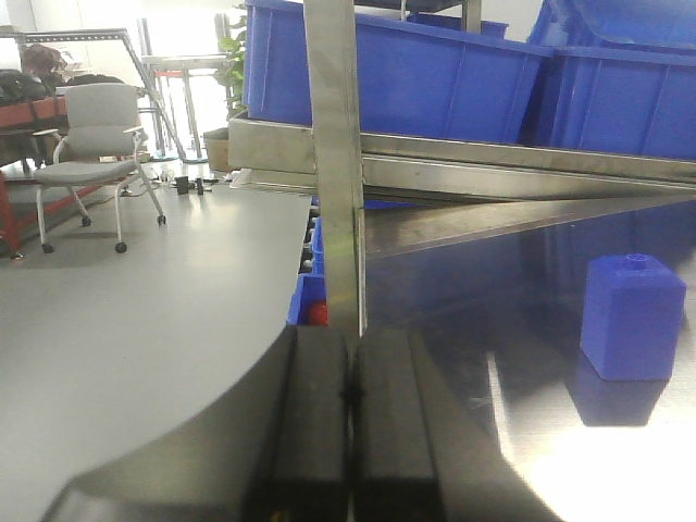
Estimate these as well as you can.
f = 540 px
Between the surface at (387, 475) and the surface at (681, 457), the one more in the foreground is the surface at (387, 475).
Measured from the camera, the surface at (58, 298) is 89 in away.
Checking the surface at (222, 281) against the surface at (22, 352), the farther from the camera turns out to be the surface at (222, 281).
Taking depth into account, the surface at (387, 475) and the surface at (58, 298) are 98 in apart.
Looking through the camera, the surface at (281, 400) is about 3 in away.
The surface at (282, 456) appears at a camera distance of 3 in.
